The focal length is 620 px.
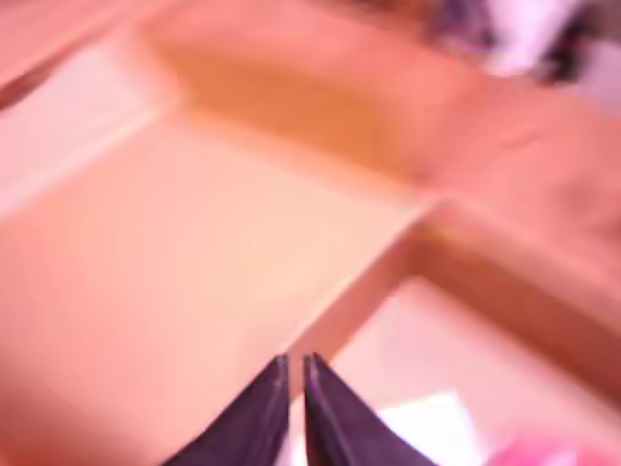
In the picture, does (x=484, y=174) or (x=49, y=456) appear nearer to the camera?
(x=49, y=456)

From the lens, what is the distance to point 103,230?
33.7 centimetres

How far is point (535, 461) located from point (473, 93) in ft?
0.919

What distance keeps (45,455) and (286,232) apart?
0.157 meters

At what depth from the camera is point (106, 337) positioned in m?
0.287

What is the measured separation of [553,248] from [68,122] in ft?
1.012

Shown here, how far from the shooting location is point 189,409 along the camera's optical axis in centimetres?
24.9

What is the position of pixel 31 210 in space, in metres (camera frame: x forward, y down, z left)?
(0.352, -0.013, 0.161)

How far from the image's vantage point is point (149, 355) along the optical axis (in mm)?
275

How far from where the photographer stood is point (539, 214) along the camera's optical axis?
0.413 m

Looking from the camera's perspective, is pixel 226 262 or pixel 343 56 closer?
pixel 226 262

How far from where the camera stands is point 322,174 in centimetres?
35.3

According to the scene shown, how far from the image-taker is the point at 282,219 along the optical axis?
12.95 inches

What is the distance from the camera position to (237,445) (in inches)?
3.48

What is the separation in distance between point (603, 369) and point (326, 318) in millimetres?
150

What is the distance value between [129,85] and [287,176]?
0.429 ft

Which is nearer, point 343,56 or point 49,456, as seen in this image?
point 49,456

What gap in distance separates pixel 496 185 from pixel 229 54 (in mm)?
223

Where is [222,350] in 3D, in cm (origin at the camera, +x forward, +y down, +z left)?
(27.0, 5.1, 3.8)

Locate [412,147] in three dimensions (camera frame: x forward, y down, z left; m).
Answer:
(0.439, -0.059, -0.070)

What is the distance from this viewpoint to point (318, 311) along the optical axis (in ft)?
0.923
